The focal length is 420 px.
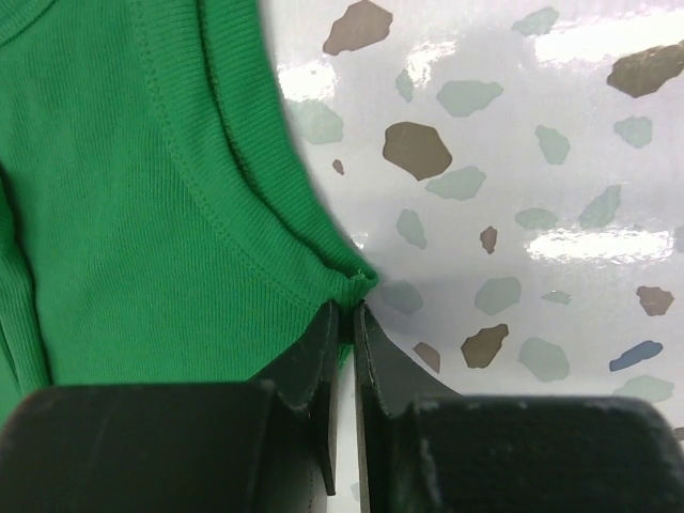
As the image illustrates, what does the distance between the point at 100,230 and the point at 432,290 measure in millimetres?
130

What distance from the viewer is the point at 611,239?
0.400 feet

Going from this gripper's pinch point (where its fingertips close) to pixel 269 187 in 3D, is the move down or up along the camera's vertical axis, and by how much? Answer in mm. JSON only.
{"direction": "up", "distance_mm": 43}

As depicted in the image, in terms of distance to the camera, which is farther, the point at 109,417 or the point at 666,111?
the point at 666,111

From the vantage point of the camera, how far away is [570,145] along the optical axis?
0.380 ft

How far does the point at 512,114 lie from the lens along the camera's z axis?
0.383 feet

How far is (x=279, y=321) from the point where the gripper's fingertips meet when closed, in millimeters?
27

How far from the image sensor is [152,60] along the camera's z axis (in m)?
0.133

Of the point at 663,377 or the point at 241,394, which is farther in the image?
the point at 663,377

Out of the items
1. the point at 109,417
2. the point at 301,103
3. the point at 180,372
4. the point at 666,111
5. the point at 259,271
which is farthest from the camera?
the point at 180,372

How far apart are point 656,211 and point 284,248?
0.369 ft

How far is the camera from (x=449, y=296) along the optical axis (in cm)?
14.2

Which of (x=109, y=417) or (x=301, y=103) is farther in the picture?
(x=301, y=103)

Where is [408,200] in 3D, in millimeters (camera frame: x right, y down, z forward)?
(18, -20, 133)

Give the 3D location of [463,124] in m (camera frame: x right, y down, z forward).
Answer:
(0.033, -0.040, 0.121)

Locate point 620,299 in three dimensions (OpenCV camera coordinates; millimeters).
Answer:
(83, 11, 127)

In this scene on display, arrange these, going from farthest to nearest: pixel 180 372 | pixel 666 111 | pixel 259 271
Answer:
1. pixel 180 372
2. pixel 259 271
3. pixel 666 111

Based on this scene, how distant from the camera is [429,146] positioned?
0.412 feet

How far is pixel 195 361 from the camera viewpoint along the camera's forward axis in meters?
0.177

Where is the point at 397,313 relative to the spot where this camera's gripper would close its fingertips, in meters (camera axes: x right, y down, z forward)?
(0.018, 0.000, 0.000)

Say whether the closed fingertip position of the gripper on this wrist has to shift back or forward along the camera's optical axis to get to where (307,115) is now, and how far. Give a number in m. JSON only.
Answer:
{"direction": "back", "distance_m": 0.018}

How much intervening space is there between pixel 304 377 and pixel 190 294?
0.323 ft

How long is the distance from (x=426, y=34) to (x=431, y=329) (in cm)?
9.3

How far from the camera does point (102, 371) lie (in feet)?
0.639

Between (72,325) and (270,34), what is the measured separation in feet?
0.509

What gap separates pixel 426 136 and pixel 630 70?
53 millimetres

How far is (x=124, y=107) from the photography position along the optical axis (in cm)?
14.4
